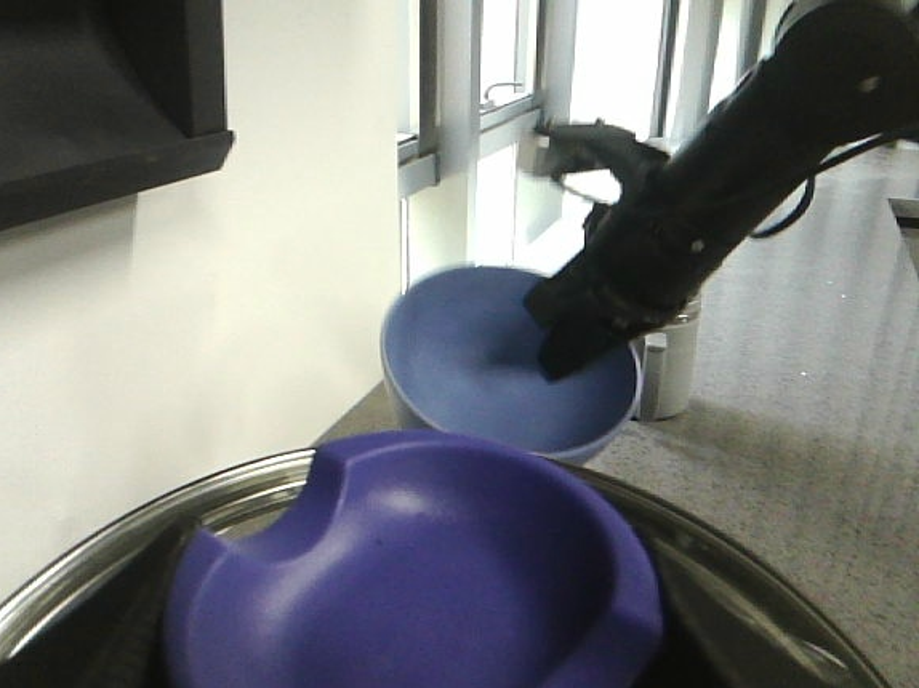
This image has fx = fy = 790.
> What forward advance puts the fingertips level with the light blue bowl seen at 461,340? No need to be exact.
37 cm.
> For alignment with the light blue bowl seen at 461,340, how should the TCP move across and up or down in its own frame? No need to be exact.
Right by 4 cm, down by 10 cm.
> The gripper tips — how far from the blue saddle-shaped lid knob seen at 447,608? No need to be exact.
2 cm.
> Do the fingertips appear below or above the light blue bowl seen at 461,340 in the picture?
Below.
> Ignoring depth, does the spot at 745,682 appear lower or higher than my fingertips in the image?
Lower.
